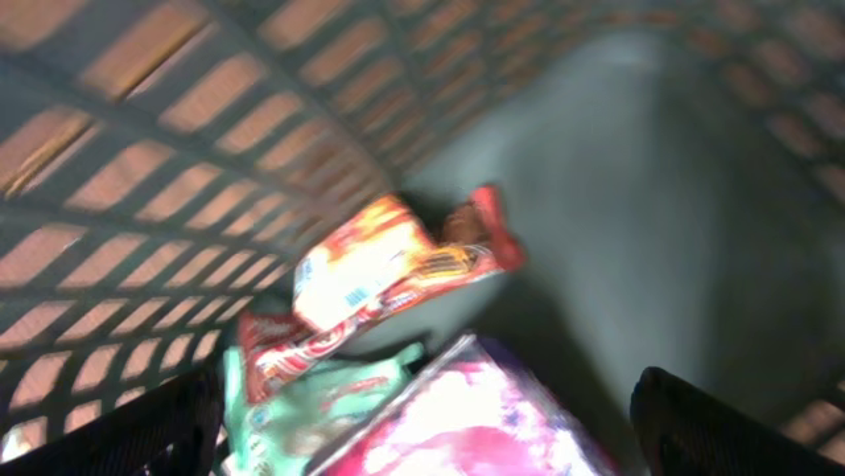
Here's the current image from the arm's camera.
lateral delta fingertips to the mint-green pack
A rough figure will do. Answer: Left by 78 millimetres
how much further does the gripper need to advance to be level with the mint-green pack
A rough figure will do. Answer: 96 millimetres
